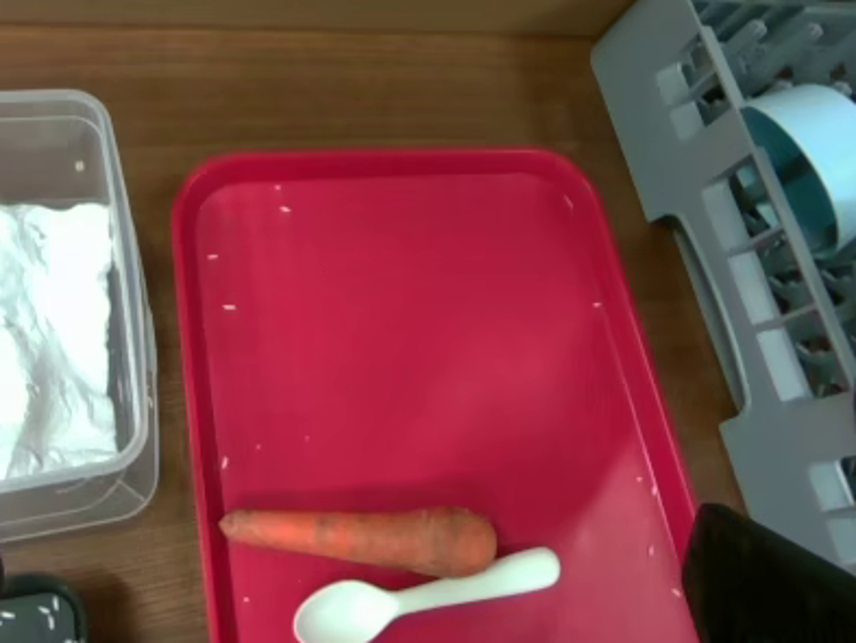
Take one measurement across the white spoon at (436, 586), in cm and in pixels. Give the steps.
Physical size ~ 15.2 cm
Endpoints: (294, 631), (550, 551)
Size in pixels = sqrt((550 - 294)**2 + (631 - 551)**2) = 268 px
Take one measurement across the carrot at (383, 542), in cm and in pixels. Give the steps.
Physical size ~ 13.7 cm
Endpoints: (238, 542), (495, 542)
Size in pixels = 495 - 238 = 257 px
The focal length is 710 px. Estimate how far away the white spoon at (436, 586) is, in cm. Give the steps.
Depth = focal length * physical size / size in pixels = 710 * 15.2 / 268 = 40.3 cm
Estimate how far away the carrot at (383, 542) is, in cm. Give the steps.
Depth = focal length * physical size / size in pixels = 710 * 13.7 / 257 = 37.8 cm
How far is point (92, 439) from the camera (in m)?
0.351
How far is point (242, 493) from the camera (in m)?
0.390
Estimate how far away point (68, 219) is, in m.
0.376
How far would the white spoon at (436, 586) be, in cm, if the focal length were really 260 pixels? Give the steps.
Depth = focal length * physical size / size in pixels = 260 * 15.2 / 268 = 14.7 cm
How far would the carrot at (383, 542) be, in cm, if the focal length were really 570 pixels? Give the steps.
Depth = focal length * physical size / size in pixels = 570 * 13.7 / 257 = 30.4 cm
